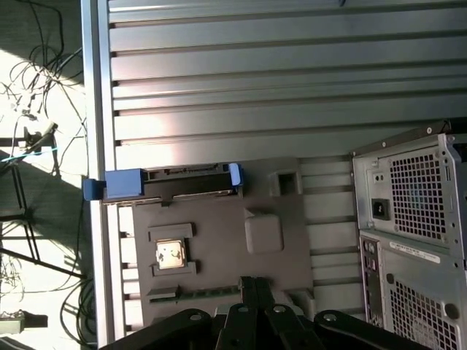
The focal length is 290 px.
From the image, the width of the small square silver processor chip is estimated at 3.5 cm.
The camera depth at the small square silver processor chip is 35.2 cm.
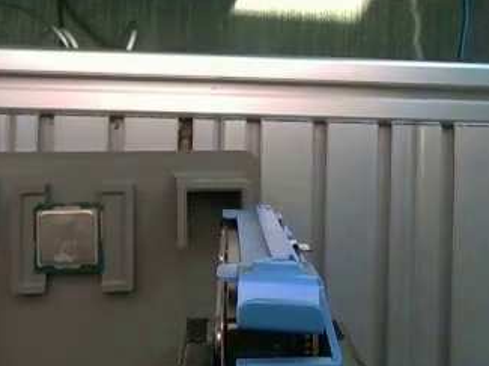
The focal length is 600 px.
From the image, the width of the small chip is estimated at 3.3 cm.
The camera depth at the small chip is 32.1 cm.
